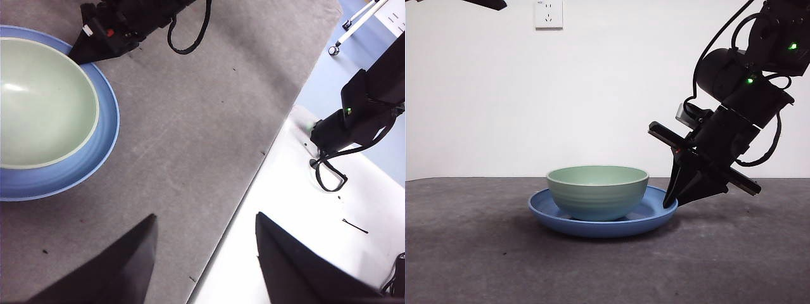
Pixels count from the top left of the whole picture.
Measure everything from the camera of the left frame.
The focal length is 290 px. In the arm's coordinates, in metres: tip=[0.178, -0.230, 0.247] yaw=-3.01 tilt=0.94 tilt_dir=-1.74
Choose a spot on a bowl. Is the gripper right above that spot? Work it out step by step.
Bowl: at (38, 101)
Where the gripper would land: (129, 279)
Error right in the image: about -0.130 m
Error up in the image: about 0.182 m
Image right, in the arm's axes = (cos(yaw), sin(yaw)) = (cos(-3.01), sin(-3.01)) = (-0.991, -0.131)
Image up, in the arm's axes = (-sin(yaw), cos(yaw)) = (0.131, -0.991)
Move = error right * image right + error up * image up = -0.130 * (-0.991, -0.131) + 0.182 * (0.131, -0.991) = (0.153, -0.163) m
New position = tip + move = (0.178, -0.230) + (0.153, -0.163) = (0.331, -0.393) m
Distance to move = sqrt(0.153^2 + (-0.163)^2) = 0.224 m
Lined up (within 0.02 m)? 0.224 >= 0.02, so no
